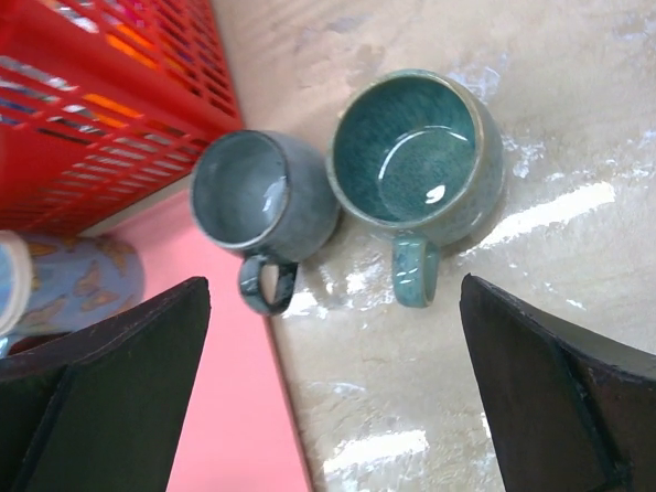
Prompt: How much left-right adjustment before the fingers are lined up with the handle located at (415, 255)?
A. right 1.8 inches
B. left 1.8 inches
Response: A.

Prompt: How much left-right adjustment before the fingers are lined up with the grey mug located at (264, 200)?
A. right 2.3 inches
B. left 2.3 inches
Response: B.

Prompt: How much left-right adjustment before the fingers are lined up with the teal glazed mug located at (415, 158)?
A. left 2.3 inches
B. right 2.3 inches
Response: B.

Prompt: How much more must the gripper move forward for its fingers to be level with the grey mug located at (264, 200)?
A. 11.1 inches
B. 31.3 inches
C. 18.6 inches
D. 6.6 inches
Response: D.

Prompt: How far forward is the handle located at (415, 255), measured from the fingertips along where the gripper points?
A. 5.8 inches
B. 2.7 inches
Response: B.

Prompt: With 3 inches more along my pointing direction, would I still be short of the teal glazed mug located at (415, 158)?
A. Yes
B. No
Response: A.

